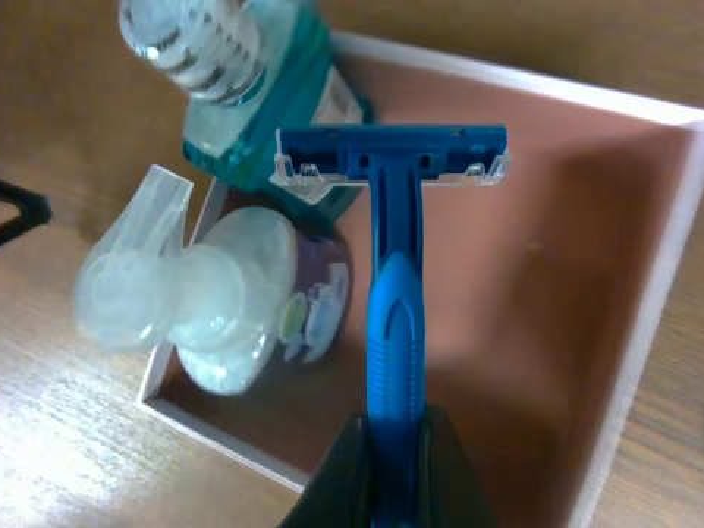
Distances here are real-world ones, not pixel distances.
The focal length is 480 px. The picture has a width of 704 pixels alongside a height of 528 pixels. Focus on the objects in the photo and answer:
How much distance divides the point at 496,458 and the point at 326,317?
4.82 inches

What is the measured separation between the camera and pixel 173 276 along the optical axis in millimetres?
162

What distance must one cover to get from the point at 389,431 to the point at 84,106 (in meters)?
0.393

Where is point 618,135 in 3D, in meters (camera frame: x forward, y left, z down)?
(0.193, -0.112, -0.054)

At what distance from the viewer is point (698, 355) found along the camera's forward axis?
235 mm

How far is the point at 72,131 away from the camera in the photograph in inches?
14.77

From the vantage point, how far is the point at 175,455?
320 mm

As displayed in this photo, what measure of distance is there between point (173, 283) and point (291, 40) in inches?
3.77

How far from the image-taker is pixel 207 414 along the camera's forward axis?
0.236 metres

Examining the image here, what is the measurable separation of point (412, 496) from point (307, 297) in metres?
0.148

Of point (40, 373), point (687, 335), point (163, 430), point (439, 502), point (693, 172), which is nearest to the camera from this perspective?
point (439, 502)

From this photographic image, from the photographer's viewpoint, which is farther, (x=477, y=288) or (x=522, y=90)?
(x=477, y=288)

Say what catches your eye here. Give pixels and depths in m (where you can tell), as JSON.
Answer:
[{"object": "blue razor", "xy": [392, 251], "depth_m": 0.083}, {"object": "teal bottle", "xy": [255, 101], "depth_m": 0.174}, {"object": "clear spray bottle", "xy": [228, 299]}]

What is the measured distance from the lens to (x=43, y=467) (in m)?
0.350

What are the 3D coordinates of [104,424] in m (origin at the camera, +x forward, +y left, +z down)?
(0.338, 0.171, 0.112)

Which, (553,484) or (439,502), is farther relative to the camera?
(553,484)

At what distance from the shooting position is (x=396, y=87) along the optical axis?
237 mm

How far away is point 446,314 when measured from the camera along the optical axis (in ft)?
0.908
